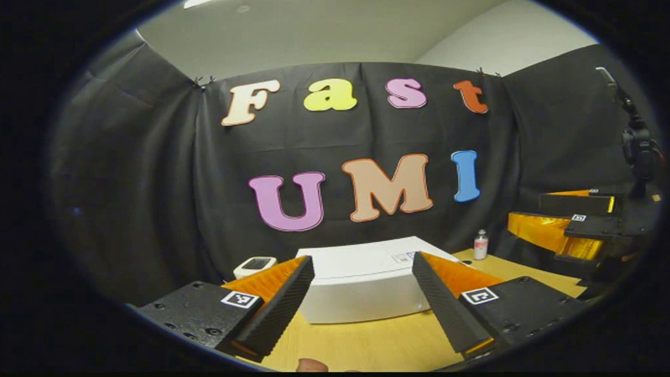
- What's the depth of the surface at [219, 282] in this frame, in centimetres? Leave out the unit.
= 75.1
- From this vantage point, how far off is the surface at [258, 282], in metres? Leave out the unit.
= 0.094
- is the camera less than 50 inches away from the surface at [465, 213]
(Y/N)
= Y
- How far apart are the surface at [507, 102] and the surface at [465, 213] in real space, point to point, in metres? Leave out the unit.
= 0.712
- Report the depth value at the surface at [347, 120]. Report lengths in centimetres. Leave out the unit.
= 73.5
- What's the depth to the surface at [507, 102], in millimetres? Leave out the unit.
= 702
